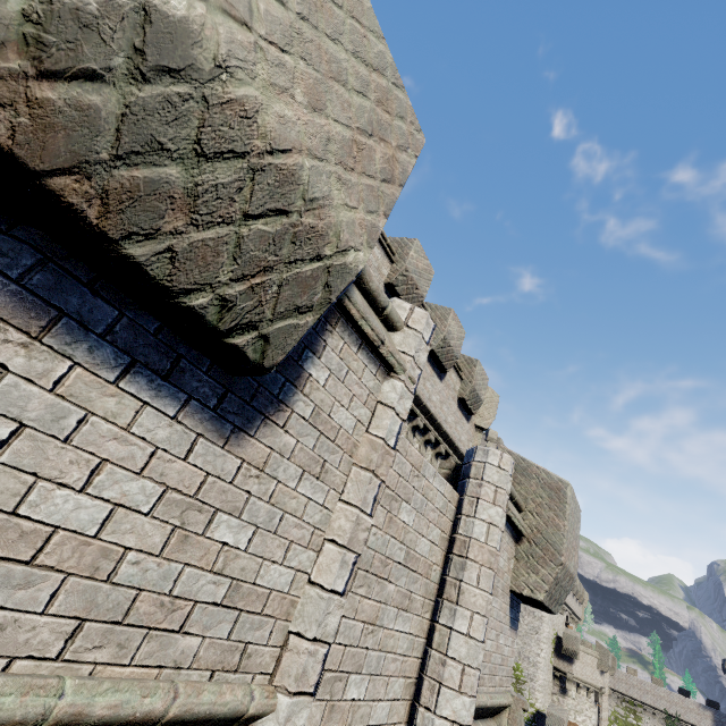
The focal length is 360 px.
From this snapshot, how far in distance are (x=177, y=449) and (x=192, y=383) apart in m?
0.29

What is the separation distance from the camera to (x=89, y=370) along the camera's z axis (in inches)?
51.5

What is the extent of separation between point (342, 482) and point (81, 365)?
159cm

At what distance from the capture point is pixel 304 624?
2031mm

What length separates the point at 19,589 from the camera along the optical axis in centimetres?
116

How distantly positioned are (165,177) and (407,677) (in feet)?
16.0

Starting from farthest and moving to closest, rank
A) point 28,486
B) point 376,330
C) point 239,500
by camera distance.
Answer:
point 376,330 > point 239,500 > point 28,486

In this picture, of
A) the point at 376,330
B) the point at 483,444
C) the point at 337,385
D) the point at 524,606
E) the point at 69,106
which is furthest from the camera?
the point at 483,444

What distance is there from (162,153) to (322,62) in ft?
2.80

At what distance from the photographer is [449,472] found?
551 cm

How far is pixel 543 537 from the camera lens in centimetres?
552

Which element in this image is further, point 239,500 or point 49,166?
point 239,500

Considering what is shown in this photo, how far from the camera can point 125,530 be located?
54.8 inches

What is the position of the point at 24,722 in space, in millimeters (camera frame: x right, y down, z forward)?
(-1041, 1104, 1116)

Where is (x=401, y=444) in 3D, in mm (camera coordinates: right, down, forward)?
(397, 848, 3797)

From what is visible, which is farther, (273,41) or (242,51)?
(273,41)

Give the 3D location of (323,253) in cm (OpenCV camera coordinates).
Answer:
(-17, -48, 159)

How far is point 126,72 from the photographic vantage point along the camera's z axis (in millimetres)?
1040

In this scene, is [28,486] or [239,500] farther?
[239,500]

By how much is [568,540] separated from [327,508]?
16.4ft

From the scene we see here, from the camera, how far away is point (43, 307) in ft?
3.98

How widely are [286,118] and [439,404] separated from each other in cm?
1197

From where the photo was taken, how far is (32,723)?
113cm
